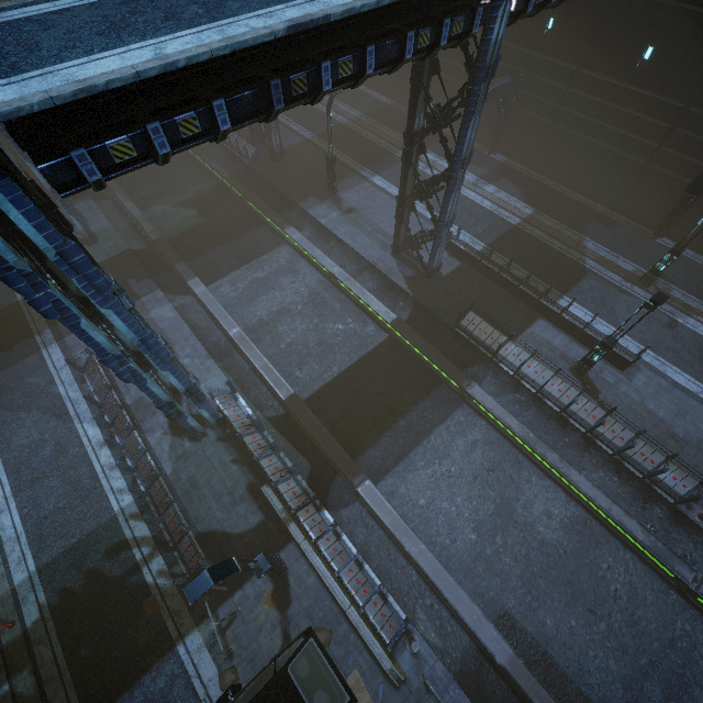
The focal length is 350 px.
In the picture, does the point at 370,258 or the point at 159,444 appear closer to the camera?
the point at 159,444

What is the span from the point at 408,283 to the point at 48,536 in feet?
61.3

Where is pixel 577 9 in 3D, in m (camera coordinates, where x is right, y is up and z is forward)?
(11.86, 17.98, 18.47)

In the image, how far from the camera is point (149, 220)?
23906mm

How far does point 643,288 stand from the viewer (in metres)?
18.9

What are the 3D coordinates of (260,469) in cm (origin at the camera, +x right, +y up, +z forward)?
(-362, -471, 1403)

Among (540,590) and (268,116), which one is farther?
(540,590)

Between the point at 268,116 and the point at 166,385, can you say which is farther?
the point at 166,385

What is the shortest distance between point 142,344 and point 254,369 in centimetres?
814

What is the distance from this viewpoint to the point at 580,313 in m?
18.0

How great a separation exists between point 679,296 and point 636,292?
216 centimetres

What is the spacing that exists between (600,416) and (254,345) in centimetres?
1569

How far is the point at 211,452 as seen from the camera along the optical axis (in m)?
14.4

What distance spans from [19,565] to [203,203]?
21.9m

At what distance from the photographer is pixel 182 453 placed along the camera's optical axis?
47.3ft

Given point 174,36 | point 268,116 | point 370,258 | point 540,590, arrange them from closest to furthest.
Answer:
point 174,36
point 268,116
point 540,590
point 370,258

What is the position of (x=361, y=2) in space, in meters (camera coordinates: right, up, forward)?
(0.20, 6.84, 6.89)

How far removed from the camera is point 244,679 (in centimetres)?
1073

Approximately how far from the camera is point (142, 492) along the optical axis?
13.1 meters

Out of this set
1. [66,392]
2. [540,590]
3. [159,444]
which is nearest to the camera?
[540,590]

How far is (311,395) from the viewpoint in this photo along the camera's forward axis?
16891mm

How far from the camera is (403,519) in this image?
14.0 m

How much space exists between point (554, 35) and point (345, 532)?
2794cm
